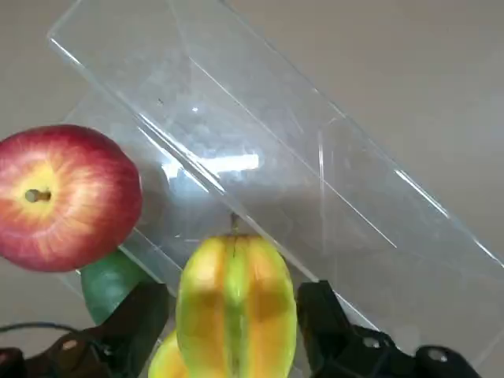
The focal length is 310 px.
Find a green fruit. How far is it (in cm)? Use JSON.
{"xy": [110, 284], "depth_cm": 22.2}
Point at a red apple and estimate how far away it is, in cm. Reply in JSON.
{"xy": [67, 196], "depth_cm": 14.4}
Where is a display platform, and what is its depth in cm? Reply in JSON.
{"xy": [315, 181], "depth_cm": 30.8}
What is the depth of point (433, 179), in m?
0.314
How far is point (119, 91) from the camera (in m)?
0.297
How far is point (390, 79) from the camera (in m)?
0.308
